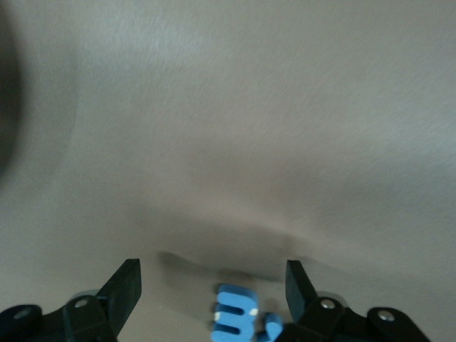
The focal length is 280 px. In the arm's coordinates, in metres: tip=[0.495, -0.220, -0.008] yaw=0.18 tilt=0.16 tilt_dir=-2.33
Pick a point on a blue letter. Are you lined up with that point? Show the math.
Blue letter: pixel (234, 321)
Where the gripper would land: (213, 277)
Gap right in the picture ≈ 0.014 m
Gap up in the picture ≈ -0.023 m
Picture right, in the arm's axes = (cos(yaw), sin(yaw)) = (cos(0.18), sin(0.18)) = (0.984, 0.179)
Picture up, in the arm's axes = (-sin(yaw), cos(yaw)) = (-0.179, 0.984)
Move = gap right · picture right + gap up · picture up = 0.014 · (0.984, 0.179) + (-0.023) · (-0.179, 0.984) = (0.018, -0.020) m
Target = tip + move = (0.495, -0.220) + (0.018, -0.020) = (0.513, -0.240) m
Distance to move = √(0.018² + (-0.020)²) = 0.027 m
Lined up (within 0.02 m)? 0.027 ≥ 0.02, so no
